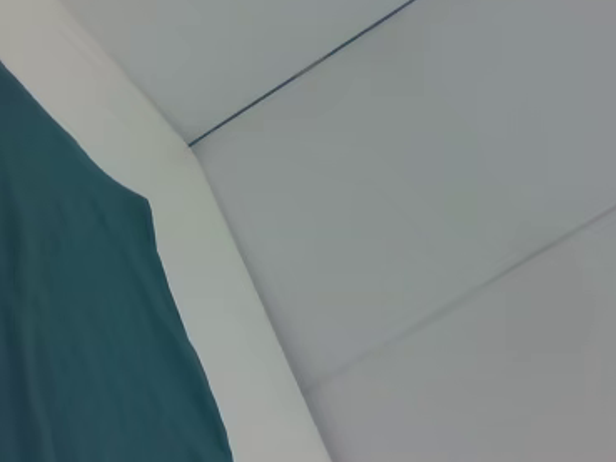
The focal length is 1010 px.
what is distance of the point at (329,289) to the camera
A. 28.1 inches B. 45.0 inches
B
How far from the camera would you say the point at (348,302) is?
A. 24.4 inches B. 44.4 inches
B
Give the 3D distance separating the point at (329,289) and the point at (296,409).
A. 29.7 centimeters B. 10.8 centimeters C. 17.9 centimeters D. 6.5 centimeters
C
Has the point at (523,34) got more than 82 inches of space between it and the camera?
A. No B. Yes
A
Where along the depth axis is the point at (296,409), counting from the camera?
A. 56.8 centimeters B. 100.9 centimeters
B
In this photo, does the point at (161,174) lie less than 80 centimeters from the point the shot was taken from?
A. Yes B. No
B
